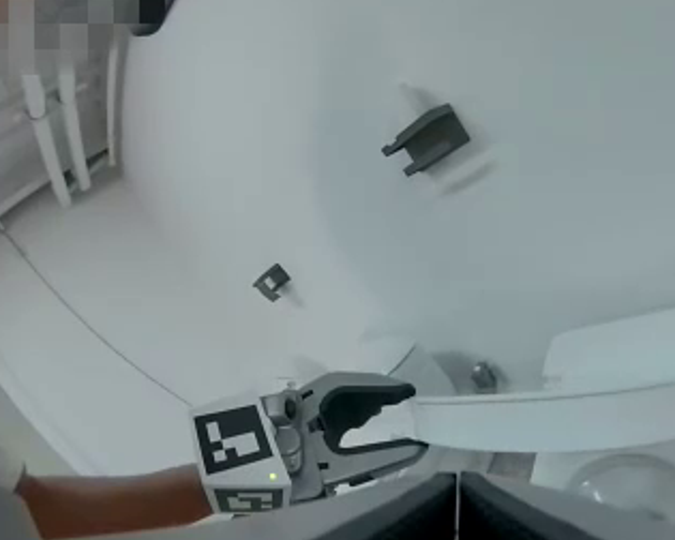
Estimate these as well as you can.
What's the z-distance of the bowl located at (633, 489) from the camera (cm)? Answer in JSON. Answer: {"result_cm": 26.7}
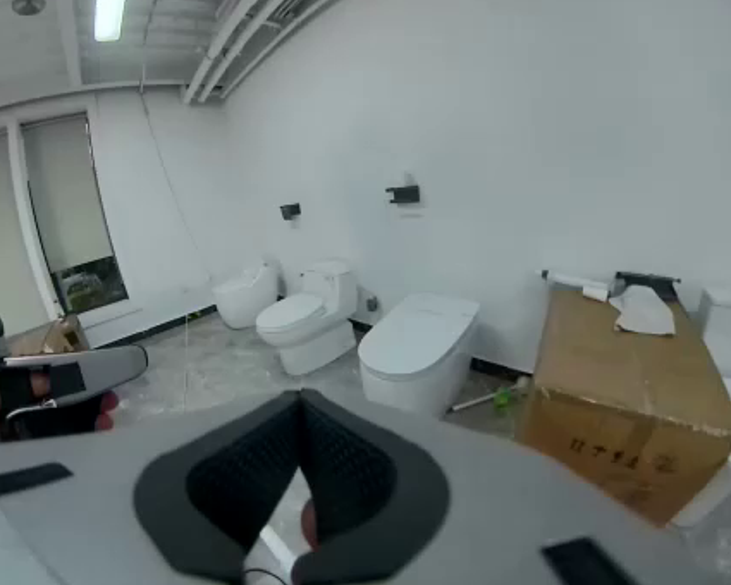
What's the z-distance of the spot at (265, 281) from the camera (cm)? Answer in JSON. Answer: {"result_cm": 238.8}
